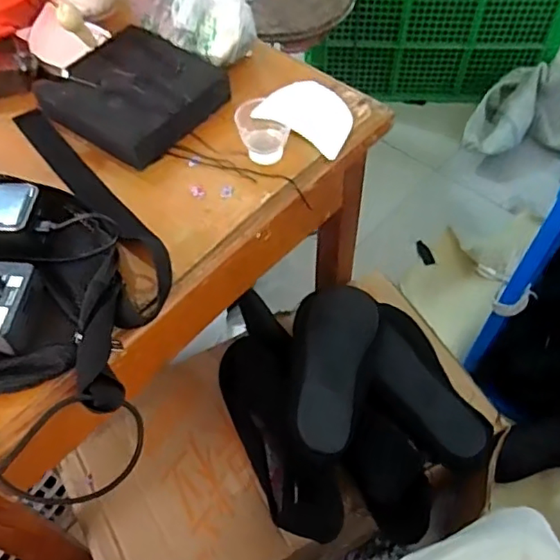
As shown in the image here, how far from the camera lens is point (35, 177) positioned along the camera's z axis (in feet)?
1.997

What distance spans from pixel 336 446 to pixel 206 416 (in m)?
0.240

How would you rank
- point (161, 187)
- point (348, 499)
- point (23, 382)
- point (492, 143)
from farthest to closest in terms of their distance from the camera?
point (492, 143) → point (348, 499) → point (161, 187) → point (23, 382)

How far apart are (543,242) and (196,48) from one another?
1.642 feet

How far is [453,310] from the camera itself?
111.1cm

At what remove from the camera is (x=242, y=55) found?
2.376 ft

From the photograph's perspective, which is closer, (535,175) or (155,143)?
(155,143)

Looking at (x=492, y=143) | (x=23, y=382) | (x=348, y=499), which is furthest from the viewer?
(x=492, y=143)

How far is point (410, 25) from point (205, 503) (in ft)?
4.136

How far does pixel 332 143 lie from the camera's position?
62.9 cm

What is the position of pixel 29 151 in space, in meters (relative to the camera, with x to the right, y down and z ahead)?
(-0.264, -0.125, 0.630)

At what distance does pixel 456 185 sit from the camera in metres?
1.432

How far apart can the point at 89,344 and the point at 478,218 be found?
108.3 centimetres

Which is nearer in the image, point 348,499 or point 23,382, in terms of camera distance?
point 23,382

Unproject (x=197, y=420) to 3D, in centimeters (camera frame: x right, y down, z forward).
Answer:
(-10.9, 19.3, 72.1)

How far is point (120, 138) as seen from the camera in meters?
0.590

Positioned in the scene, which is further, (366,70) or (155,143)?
(366,70)

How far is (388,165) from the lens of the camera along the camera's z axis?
4.508ft

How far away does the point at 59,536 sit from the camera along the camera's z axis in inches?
23.19

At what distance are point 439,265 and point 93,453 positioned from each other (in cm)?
84.0

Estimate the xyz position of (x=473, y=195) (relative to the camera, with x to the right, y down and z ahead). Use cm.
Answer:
(46.9, -18.4, 140.8)

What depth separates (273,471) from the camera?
0.617 metres

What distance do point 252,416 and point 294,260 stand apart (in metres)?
0.528
